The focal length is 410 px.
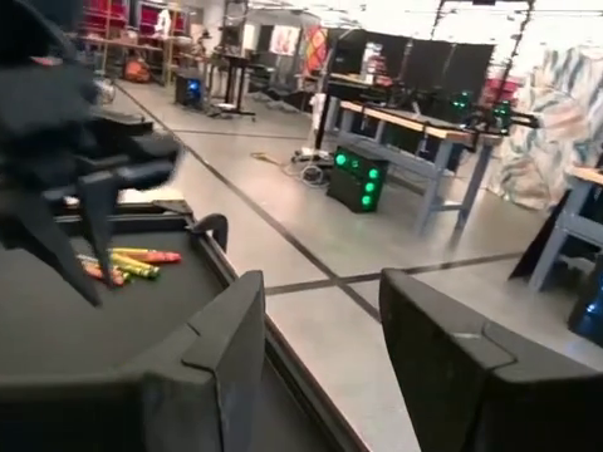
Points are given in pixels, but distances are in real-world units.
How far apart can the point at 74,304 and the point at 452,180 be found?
395.0 cm

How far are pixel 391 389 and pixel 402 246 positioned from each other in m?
1.487

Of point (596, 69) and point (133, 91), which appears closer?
point (596, 69)

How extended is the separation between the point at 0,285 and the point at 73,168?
294mm

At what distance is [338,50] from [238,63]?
1.897 m

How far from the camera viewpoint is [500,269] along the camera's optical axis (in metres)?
2.959

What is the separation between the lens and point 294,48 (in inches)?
190.73

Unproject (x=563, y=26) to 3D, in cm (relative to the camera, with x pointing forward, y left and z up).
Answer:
(380.7, -239.7, 182.6)

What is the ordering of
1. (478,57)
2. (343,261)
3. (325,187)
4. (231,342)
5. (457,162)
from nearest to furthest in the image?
(231,342)
(343,261)
(478,57)
(457,162)
(325,187)

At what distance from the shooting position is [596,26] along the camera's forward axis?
3678mm

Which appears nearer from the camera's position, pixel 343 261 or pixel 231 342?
pixel 231 342

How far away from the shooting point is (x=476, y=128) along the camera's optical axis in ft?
10.572

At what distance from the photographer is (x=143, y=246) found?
601mm

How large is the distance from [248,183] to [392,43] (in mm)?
1771

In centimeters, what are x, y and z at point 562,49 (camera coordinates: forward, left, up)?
(385.2, -241.3, 163.7)

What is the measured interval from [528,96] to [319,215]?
101.44 inches

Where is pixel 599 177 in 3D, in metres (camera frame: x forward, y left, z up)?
(2.324, -1.654, 0.269)

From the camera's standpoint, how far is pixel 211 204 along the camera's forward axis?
3033 millimetres

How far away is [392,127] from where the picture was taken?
11.872 ft

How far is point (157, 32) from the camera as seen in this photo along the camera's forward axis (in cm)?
512.4

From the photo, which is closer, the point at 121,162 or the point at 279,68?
the point at 121,162

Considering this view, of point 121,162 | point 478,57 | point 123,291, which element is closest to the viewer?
point 121,162

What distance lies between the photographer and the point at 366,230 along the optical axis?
10.286 ft
